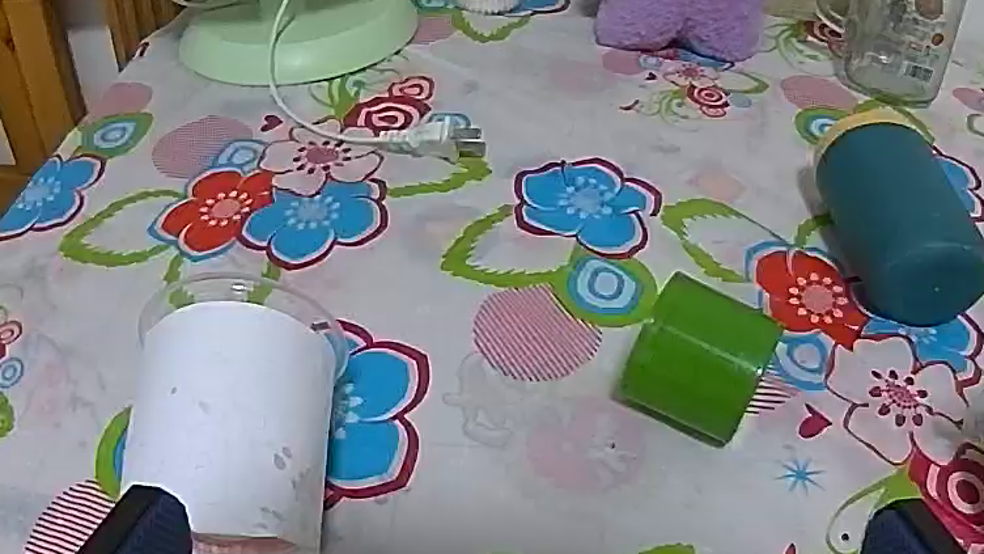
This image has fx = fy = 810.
After mirroring the image top-to-bottom, is the green cylinder at pixel (698, 356) on the left or right side?
(A) left
(B) right
-> (B) right
Which arrow key, left or right, moves a cursor on this image from the dark teal cylinder at pixel (916, 256) toward the green cylinder at pixel (698, 356)?
(A) right
(B) left
-> (B) left
Pushing it away from the image centre, which direction does the dark teal cylinder at pixel (916, 256) go: right or left?
(A) left
(B) right
-> (B) right
